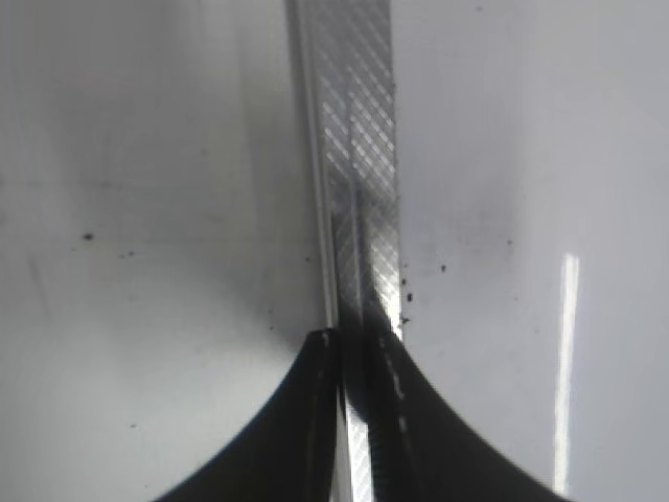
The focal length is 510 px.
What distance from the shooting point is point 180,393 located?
123 millimetres

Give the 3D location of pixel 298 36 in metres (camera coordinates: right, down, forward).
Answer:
(-0.007, -0.041, 0.107)

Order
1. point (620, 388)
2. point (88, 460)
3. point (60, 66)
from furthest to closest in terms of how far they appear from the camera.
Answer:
point (620, 388)
point (88, 460)
point (60, 66)

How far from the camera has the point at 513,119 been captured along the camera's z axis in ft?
0.394

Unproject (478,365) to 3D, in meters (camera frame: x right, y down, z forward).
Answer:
(0.038, 0.035, 0.136)

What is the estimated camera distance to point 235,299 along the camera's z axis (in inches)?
4.71

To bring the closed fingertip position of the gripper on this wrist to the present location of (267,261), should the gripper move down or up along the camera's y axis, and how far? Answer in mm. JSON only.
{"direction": "up", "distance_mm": 25}

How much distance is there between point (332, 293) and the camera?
0.385 ft

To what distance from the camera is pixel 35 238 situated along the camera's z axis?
0.107 meters

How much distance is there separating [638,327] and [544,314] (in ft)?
0.103

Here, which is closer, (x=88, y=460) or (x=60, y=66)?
(x=60, y=66)

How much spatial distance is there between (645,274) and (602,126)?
0.147 feet

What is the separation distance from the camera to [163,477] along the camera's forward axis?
12.8 cm

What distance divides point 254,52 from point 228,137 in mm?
18

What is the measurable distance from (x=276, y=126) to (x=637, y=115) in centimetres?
8.9

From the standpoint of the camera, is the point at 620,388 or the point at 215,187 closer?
the point at 215,187

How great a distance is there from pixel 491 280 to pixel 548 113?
0.042 metres

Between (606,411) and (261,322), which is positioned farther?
(606,411)

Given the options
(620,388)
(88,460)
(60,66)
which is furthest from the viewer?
(620,388)

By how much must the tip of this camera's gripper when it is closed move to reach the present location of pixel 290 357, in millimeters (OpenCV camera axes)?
(-13, -1, 6)

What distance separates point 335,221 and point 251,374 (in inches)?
1.76

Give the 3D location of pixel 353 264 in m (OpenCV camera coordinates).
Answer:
(0.004, 0.007, 0.114)

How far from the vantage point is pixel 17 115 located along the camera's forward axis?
10.0 centimetres

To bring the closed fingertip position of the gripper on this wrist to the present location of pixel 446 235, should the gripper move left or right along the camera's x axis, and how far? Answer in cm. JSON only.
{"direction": "right", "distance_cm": 2.5}

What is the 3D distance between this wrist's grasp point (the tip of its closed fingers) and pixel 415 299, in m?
0.024

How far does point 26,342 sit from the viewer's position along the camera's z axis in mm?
112

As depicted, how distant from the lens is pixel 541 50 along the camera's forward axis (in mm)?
117
